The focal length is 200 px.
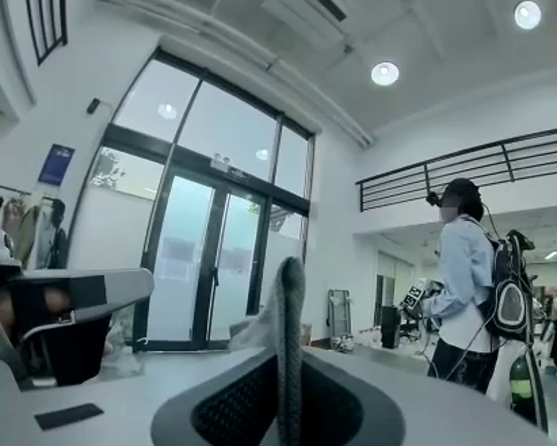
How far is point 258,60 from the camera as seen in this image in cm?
324.2

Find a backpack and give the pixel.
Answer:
[510, 301]

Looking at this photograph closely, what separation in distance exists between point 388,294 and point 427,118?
488.2 cm

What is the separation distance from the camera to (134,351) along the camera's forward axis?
186.4cm

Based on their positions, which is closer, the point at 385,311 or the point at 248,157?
the point at 248,157

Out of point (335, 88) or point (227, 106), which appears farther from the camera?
point (335, 88)

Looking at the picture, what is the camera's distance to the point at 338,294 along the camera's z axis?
3.699 m

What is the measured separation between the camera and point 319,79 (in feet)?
14.613

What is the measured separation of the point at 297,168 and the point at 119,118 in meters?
3.151

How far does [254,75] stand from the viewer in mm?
3375

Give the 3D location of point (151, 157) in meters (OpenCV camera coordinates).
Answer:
(-1.654, -0.876, 2.421)

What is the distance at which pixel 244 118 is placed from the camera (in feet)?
11.454

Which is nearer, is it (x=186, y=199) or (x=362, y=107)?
(x=186, y=199)

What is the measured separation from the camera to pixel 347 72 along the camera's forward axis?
13.634 ft

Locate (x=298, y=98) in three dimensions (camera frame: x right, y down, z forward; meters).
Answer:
(0.412, -2.621, 4.011)

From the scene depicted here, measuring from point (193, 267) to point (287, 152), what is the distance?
9.288 ft

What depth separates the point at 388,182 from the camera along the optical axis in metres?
4.254

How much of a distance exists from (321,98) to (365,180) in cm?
210.0
